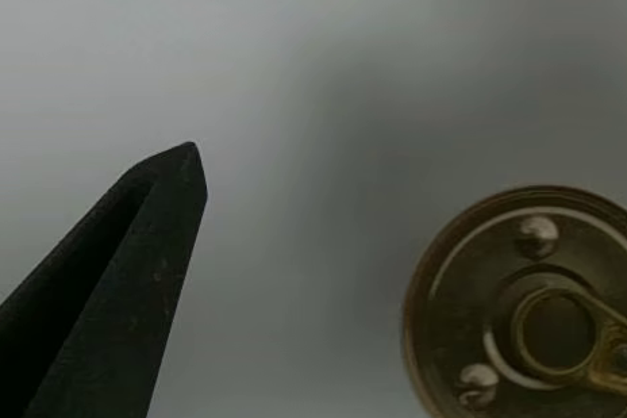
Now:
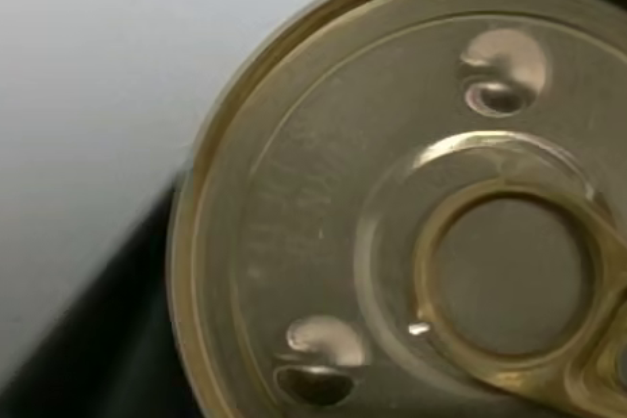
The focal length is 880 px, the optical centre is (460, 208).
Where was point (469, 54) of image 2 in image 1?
[520, 231]
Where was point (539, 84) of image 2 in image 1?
[554, 239]
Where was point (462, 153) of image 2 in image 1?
[525, 278]
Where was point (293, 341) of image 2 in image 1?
[463, 379]
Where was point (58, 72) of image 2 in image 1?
[265, 248]
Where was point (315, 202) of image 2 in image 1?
[461, 313]
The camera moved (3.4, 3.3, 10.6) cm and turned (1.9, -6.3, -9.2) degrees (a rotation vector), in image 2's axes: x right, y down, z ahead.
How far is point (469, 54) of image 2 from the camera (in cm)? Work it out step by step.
Same point in image 1: (520, 231)
Lens distortion: small
Without the rotation = (520, 231) rotated by (-1.9, 6.3, 9.2) degrees = (611, 278)
Shift in y = 278 − 54 = 224 px
Pixels from centre = 278 − 208 = 70 px
Depth = (focal length × move down − pixels from centre × move ahead) / shift = (880 × 3.3 − 70 × 10.6) / 224 = (2904 − 742) / 224 = 2162 / 224 = 9.7 cm
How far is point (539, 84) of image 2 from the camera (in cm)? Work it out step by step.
Same point in image 1: (554, 239)
Lens distortion: small
Without the rotation = (554, 239) rotated by (-1.9, 6.3, 9.2) degrees = (645, 292)
Shift in y = 292 − 84 = 208 px
Pixels from centre = 292 − 208 = 84 px
Depth = (focal length × move down − pixels from centre × move ahead) / shift = (880 × 3.3 − 84 × 10.6) / 208 = (2904 − 890.4) / 208 = 2013.6 / 208 = 9.7 cm
